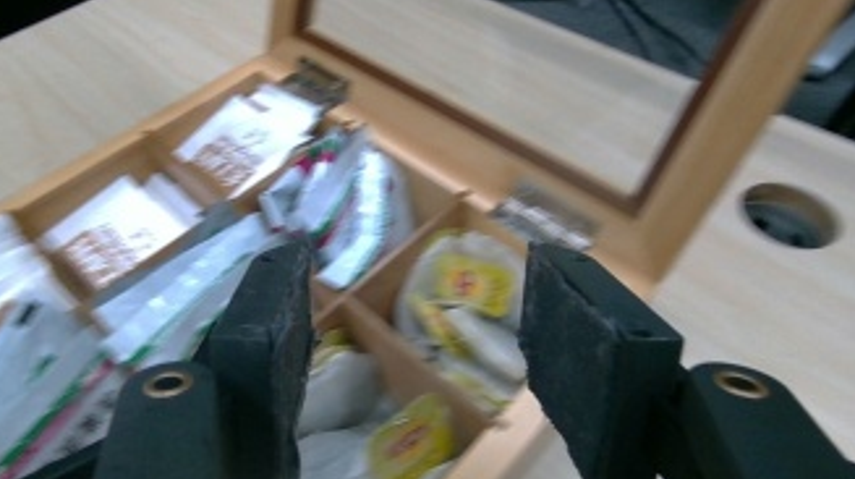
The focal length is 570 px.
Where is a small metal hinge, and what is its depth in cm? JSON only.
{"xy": [532, 213], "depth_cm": 22.7}
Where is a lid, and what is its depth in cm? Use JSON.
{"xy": [579, 124], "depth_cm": 37.2}
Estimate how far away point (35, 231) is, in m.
0.25
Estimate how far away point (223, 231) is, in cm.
21.9
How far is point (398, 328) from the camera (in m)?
0.24
